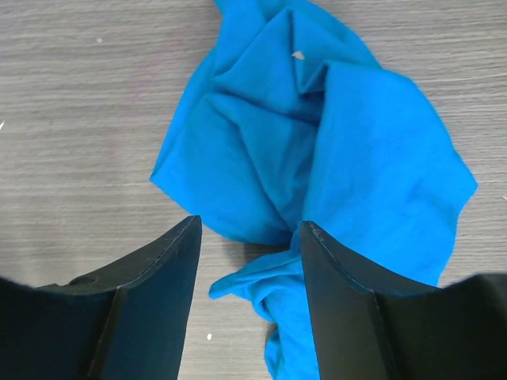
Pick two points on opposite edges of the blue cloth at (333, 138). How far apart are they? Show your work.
Physical size ≈ 15.7 cm
Opposite edges: (214, 230), (409, 80)
Apparent size = √((409 − 214)² + (230 − 80)²) = 246 px
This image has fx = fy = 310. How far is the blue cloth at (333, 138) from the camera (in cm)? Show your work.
Distance = focal length × physical size / apparent size = 310 × 15.7 / 246 = 19.8 cm
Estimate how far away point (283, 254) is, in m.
0.189
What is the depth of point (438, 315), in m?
0.044
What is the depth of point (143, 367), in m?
0.080
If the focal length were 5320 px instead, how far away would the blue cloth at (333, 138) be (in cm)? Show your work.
Distance = focal length × physical size / apparent size = 5320 × 15.7 / 246 = 339.5 cm
